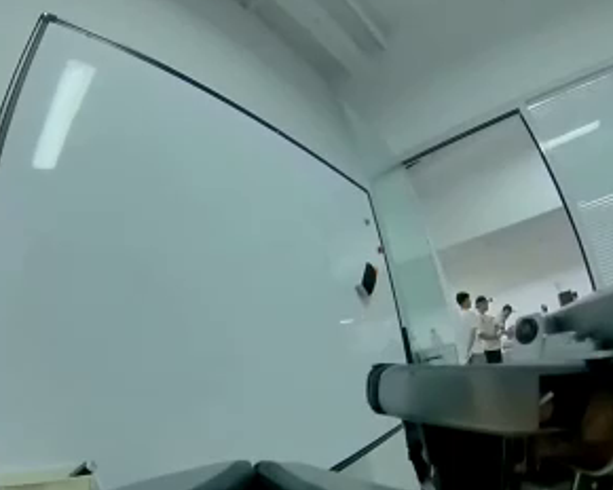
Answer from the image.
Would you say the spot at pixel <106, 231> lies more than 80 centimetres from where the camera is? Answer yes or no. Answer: no
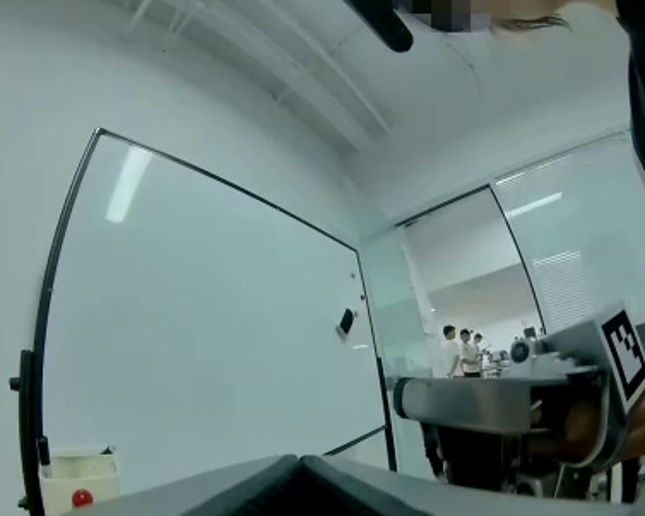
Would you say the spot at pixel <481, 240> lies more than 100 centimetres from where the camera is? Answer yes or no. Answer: yes
